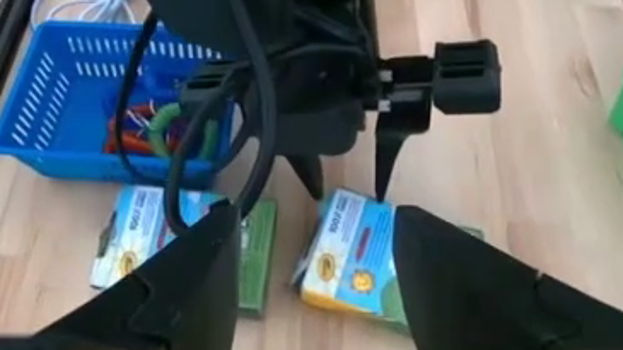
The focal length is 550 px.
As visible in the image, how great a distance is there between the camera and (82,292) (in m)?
0.354

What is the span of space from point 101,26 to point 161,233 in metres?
0.162

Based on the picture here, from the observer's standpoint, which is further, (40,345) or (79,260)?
(79,260)

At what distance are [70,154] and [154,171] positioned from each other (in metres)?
0.053

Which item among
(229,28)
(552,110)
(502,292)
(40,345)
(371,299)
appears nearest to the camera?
(40,345)

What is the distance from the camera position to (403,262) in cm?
10.3

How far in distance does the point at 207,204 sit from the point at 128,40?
0.141m

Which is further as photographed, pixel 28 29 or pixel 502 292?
pixel 28 29

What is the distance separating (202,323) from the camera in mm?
74

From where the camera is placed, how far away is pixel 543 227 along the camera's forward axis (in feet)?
1.282

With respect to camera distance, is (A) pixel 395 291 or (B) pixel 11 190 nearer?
(A) pixel 395 291

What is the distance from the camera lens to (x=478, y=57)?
0.284 m

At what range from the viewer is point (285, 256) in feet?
1.222

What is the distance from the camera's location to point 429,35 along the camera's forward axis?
470mm

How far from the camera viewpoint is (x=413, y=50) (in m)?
0.462

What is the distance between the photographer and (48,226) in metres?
0.374

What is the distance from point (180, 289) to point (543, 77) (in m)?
0.442

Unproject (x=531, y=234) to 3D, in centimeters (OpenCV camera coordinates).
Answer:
(14.8, 4.0, 38.8)

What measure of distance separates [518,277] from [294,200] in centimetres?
31.8

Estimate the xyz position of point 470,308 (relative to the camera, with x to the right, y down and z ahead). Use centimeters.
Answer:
(2.1, 1.8, 7.8)

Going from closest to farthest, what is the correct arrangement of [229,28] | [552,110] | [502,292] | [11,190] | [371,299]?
[502,292]
[229,28]
[371,299]
[11,190]
[552,110]

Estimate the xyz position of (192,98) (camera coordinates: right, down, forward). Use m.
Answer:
(-0.069, -0.044, 0.312)

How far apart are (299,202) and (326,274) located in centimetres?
6.7
